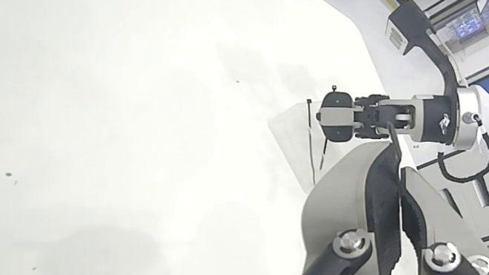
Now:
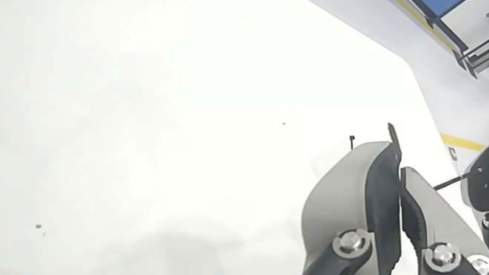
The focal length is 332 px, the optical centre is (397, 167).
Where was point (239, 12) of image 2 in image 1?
out of view
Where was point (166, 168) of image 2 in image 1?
[118, 126]
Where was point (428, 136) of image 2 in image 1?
hidden
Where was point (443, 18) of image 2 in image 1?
out of view
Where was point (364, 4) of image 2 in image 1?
out of view
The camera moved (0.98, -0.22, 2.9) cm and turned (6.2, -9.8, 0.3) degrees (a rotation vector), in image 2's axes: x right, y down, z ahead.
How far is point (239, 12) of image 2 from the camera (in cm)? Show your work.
In image 1: out of view, so can't triangulate
Estimated depth ≈ 35.5 cm
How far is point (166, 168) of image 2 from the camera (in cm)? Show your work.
In image 1: (118, 126)
Lens distortion: small
Corrected for the turn = (118, 126) rotated by (-6.2, 9.8, -0.3) degrees = (205, 166)
Parallax in x = 205 - 166 = 39 px
Pixels from centre = 205 - 397 = -192 px
Depth = (focal length · move right - pixels from centre · move ahead) / parallax = (332 · 0.98 - (-192) · 2.9) / 39 = (325.36 - (-556.8)) / 39 = 882.16 / 39 = 22.6 cm
